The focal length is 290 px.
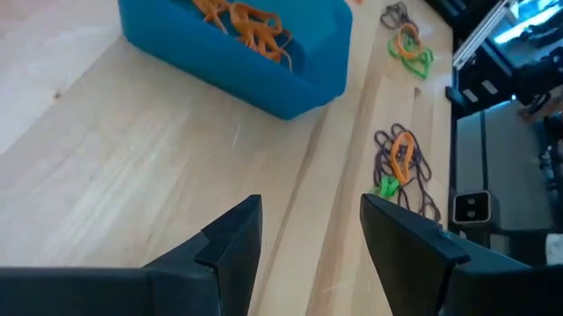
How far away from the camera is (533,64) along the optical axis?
644 mm

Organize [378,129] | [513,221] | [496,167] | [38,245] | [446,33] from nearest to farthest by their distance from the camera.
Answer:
1. [38,245]
2. [378,129]
3. [446,33]
4. [513,221]
5. [496,167]

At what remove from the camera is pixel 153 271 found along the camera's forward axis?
36mm

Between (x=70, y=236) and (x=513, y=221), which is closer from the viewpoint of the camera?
(x=70, y=236)

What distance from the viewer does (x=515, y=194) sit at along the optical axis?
7.861 ft

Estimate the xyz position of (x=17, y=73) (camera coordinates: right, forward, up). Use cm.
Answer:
(-17.2, 18.2, 5.6)

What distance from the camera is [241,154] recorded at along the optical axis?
0.248 metres

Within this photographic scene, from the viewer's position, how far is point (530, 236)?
1.929 m

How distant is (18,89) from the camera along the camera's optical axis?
180 mm

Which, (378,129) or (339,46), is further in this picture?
(378,129)

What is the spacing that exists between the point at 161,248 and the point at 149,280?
179 mm

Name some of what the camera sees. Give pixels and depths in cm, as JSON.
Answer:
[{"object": "blue basket", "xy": [237, 53], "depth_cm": 20.6}]

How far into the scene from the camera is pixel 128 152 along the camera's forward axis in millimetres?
202

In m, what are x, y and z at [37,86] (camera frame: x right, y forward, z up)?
(-0.162, 0.185, 0.049)

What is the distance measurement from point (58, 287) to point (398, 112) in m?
0.409

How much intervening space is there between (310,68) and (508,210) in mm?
2649

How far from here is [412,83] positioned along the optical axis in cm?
43.3

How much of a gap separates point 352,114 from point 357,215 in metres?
0.120
